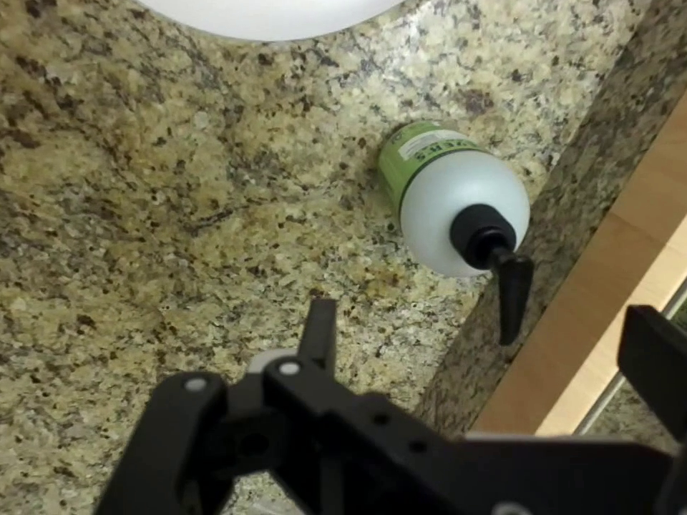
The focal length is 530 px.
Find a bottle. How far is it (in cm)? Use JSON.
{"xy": [454, 188], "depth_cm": 25.0}
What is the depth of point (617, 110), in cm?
33.9
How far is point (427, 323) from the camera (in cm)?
42.4
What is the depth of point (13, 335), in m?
0.38
